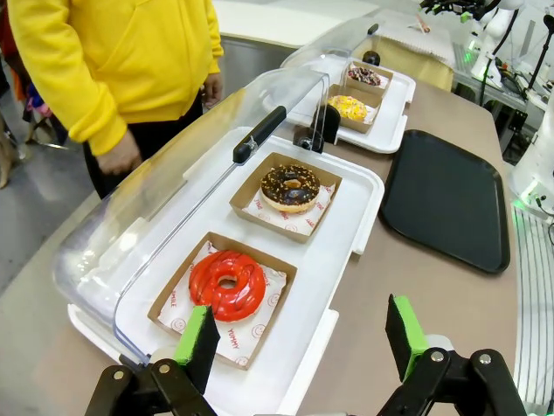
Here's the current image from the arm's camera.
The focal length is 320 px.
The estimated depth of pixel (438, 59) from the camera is 50.8 inches.
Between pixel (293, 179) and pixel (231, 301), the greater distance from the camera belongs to pixel (293, 179).
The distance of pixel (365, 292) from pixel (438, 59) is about 54.5 inches.
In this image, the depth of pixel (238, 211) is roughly 17.8 inches.
